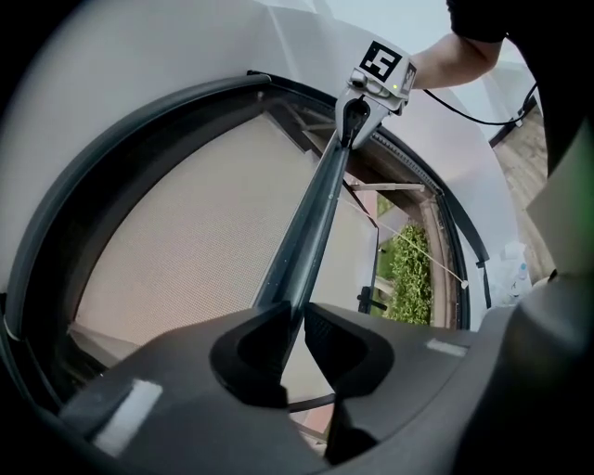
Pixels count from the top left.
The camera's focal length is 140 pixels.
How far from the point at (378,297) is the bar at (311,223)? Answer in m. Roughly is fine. about 5.08 metres
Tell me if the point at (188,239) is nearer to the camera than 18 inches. yep
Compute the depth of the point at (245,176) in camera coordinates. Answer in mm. about 334 millimetres
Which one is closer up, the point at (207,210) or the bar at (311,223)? the bar at (311,223)
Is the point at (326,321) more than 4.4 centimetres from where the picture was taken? yep
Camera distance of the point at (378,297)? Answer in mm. about 3979 millimetres
